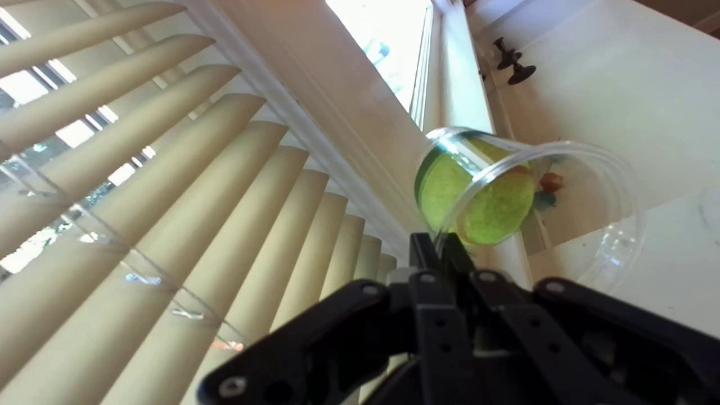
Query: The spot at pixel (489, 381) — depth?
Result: 7.9 cm
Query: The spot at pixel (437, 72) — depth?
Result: 92.6 cm
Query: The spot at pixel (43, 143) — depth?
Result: 13.0 cm
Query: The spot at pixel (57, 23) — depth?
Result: 17.4 cm
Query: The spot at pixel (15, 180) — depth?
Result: 11.6 cm
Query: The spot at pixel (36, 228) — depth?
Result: 11.4 cm
